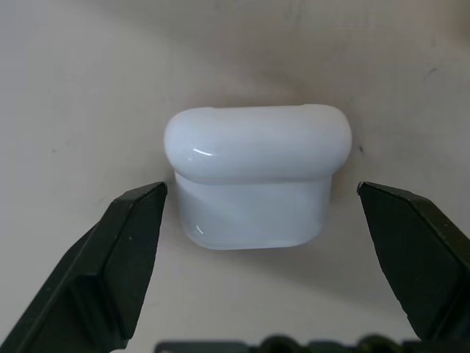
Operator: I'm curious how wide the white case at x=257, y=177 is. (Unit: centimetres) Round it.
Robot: 5cm
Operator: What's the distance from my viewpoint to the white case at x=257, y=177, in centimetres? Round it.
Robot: 8cm
